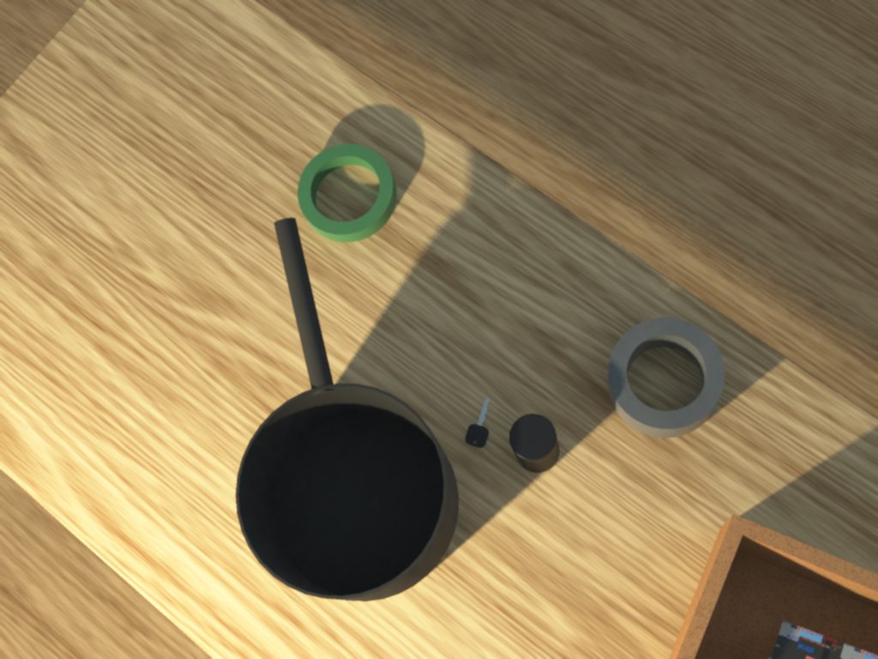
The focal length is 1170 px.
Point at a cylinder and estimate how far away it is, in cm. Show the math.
Pixel: (534, 443)
Opposite edges: (513, 448), (556, 437)
Apparent size = sqrt((556 - 513)**2 + (448 - 437)**2) = 44 px
Physical size ~ 4.2 cm
Distance from the camera = focal length * physical size / apparent size = 1170 * 4.2 / 44 = 111.7 cm
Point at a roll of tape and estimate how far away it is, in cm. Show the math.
Pixel: (332, 163)
Opposite edges: (325, 149), (368, 236)
Apparent size = sqrt((368 - 325)**2 + (236 - 149)**2) = 97 px
Physical size ~ 11.0 cm
Distance from the camera = focal length * physical size / apparent size = 1170 * 11.0 / 97 = 132.7 cm
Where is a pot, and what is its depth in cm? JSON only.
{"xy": [342, 477], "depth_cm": 120.2}
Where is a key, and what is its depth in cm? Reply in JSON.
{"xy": [478, 429], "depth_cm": 119.7}
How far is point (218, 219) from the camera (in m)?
1.303
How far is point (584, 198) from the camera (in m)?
2.114
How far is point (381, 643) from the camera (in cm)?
115.6
